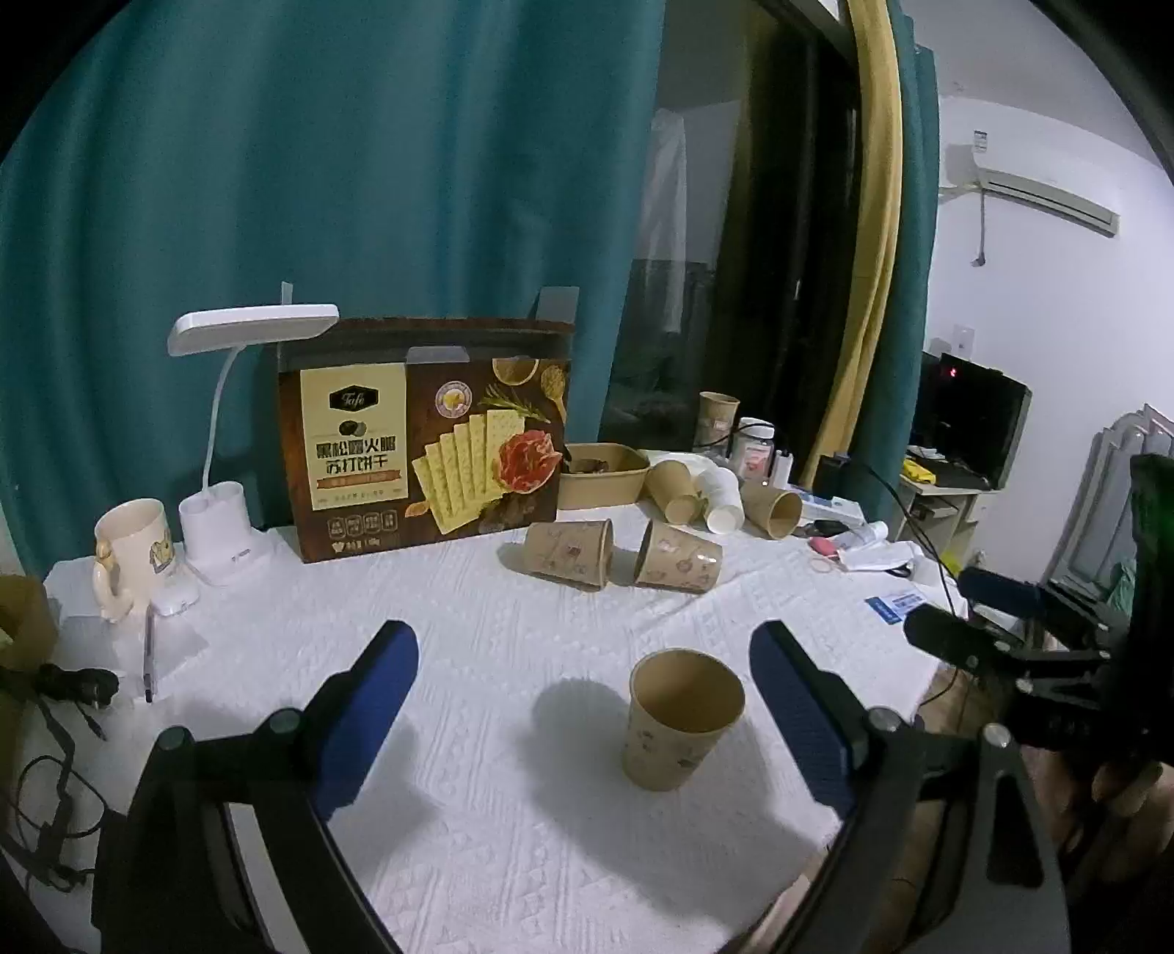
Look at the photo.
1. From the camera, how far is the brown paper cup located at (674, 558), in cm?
46.0
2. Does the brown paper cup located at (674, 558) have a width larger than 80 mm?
No.
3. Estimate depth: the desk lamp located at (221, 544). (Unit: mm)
386
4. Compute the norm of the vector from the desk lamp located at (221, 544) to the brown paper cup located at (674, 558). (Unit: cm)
50.7
